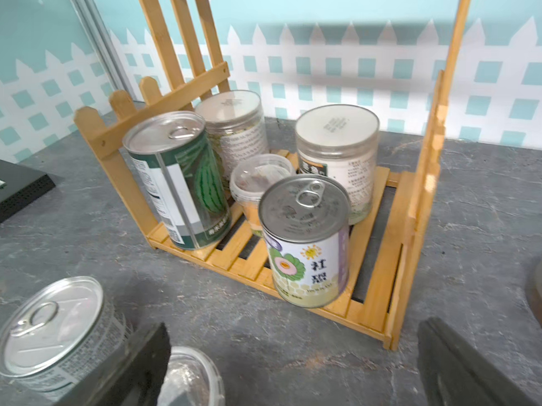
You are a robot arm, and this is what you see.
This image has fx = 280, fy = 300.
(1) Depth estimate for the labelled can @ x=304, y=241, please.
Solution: 20 centimetres
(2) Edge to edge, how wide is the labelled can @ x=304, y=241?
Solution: 7 centimetres
